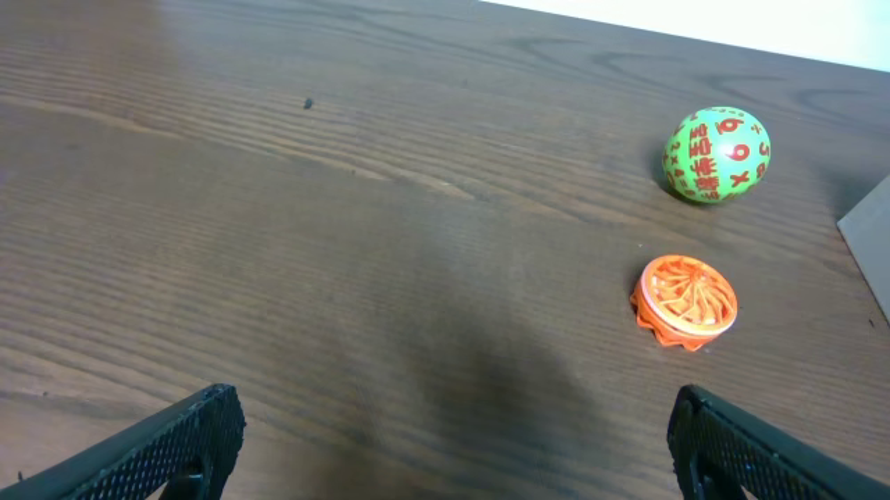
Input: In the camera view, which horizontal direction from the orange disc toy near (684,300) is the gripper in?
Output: Left.
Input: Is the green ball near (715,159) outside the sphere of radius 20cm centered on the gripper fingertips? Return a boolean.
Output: True
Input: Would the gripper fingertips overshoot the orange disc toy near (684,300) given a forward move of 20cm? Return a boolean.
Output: True
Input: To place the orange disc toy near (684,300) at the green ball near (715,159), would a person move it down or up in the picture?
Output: Up.
